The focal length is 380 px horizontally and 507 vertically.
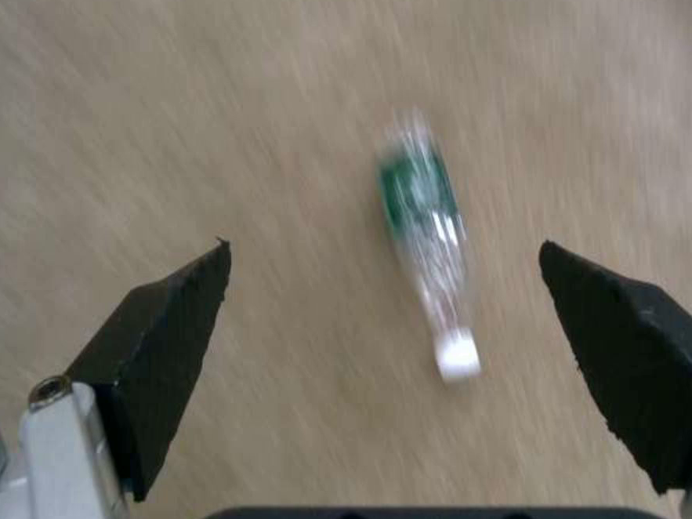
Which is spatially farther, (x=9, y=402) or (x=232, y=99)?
(x=232, y=99)

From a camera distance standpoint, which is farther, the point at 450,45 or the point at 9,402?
the point at 450,45

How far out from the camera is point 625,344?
0.09 metres

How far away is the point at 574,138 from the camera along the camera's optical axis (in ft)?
1.31

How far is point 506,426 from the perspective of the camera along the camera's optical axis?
0.31 meters

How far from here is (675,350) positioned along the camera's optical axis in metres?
0.07

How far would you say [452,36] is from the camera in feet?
1.35

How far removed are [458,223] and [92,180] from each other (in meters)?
0.32

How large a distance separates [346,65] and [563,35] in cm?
26.5

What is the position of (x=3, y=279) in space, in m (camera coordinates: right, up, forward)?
(-0.260, -0.011, 0.294)

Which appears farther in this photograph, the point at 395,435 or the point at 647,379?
the point at 395,435

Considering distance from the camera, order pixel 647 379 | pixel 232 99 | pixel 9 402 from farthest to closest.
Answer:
1. pixel 232 99
2. pixel 9 402
3. pixel 647 379

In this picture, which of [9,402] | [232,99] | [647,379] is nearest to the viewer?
[647,379]

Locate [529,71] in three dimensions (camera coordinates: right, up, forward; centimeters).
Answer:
(20.4, 15.7, 41.3)

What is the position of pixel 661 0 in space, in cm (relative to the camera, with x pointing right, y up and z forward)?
(41.0, 25.3, 47.6)

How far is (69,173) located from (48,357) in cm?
11.4

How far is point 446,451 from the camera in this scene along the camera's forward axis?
30.1 cm

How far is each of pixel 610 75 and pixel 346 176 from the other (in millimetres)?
333

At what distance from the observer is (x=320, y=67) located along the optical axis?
0.38 m

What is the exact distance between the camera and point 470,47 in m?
0.41

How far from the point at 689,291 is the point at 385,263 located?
0.31m

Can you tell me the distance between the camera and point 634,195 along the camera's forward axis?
1.280 ft

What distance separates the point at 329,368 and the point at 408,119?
7.81 inches
